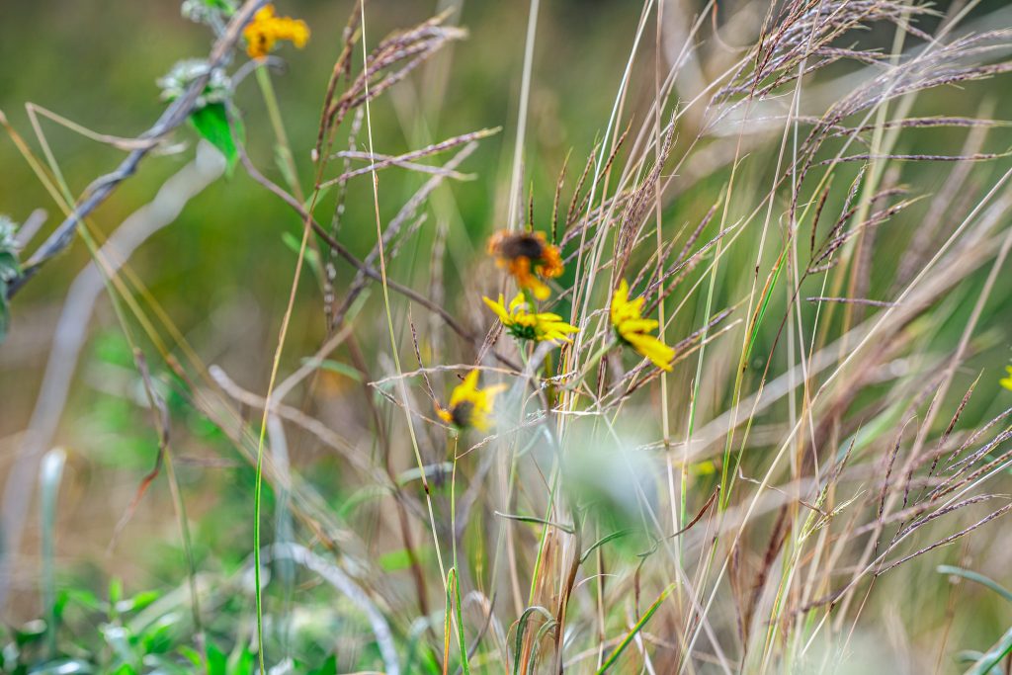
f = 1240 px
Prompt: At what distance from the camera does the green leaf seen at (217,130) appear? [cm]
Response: 82.3 centimetres

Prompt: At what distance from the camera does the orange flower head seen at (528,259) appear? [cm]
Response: 60.9 centimetres

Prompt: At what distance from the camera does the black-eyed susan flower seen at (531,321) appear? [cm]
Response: 61.8 centimetres

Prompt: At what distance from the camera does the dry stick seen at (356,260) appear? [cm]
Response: 79.1 centimetres

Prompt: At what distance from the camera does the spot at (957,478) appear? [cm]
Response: 67.2 centimetres

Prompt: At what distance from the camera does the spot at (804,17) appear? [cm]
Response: 66.9 centimetres

